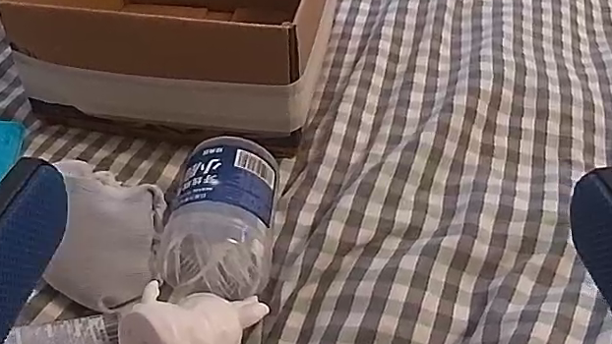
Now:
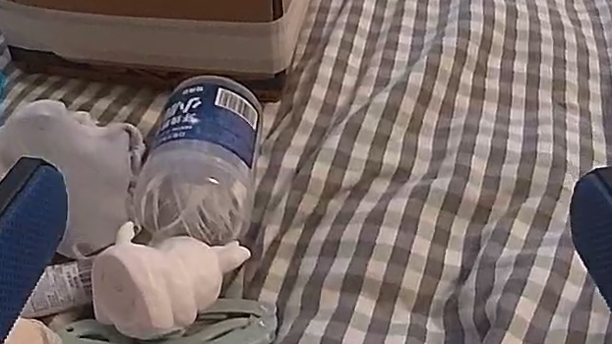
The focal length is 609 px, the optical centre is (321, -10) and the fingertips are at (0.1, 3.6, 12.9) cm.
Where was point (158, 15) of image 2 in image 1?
[178, 76]
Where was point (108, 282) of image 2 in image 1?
[134, 337]
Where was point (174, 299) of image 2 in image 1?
out of view
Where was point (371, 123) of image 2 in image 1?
[384, 182]
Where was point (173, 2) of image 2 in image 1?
[193, 65]
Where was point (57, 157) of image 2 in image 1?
[75, 203]
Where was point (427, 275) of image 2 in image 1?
[436, 329]
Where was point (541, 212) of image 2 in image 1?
[546, 268]
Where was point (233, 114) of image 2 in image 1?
[252, 175]
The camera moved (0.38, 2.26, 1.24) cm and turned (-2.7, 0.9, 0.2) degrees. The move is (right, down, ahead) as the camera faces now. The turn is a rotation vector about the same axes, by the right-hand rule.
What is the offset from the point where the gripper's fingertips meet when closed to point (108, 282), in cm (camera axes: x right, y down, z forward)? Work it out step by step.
In image 1: (134, 337)
Lens distortion: too large to triangulate
Estimated depth ≈ 24.0 cm
Right of the camera ≈ -9.6 cm
Down from the camera ≈ 13.2 cm
Offset = (right, down, depth) - fingertips = (-9.6, 13.2, 24.0) - (0.1, 3.6, 12.9) = (-9.7, 9.6, 11.1) cm
Between the fingers? no
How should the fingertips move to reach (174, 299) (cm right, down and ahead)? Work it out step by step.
In image 1: out of view, so can't triangulate
Estimated depth ≈ 23.7 cm
Right of the camera ≈ -6.4 cm
Down from the camera ≈ 13.6 cm
Offset = (right, down, depth) - fingertips = (-6.4, 13.6, 23.7) - (0.1, 3.6, 12.9) = (-6.5, 10.0, 10.8) cm
Between the fingers? no
